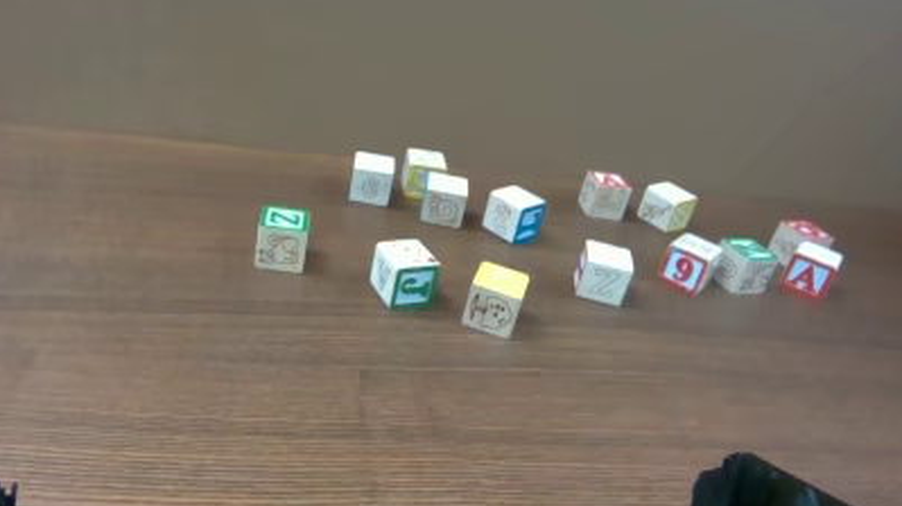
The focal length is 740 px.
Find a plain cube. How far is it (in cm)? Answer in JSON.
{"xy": [602, 272], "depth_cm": 47.5}
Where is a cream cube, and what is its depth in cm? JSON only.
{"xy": [668, 204], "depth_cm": 58.7}
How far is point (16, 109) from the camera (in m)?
0.58
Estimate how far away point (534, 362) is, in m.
0.42
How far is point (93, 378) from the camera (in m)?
0.35
